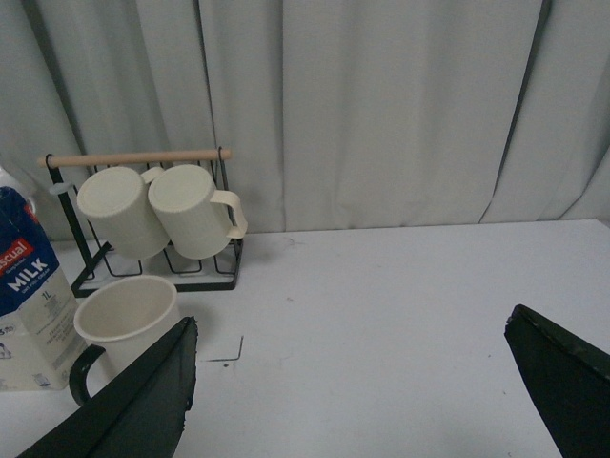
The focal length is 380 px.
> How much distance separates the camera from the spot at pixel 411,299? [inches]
19.6 inches
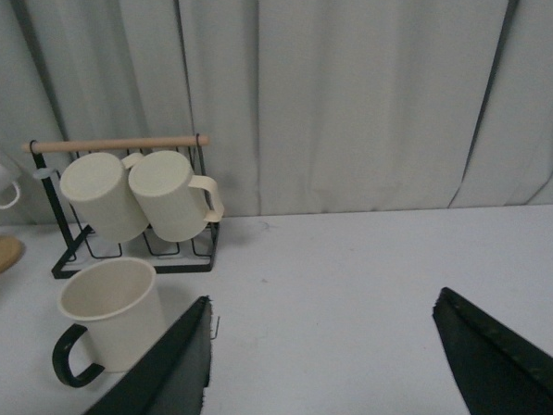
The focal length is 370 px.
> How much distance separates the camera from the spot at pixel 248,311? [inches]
17.8 inches
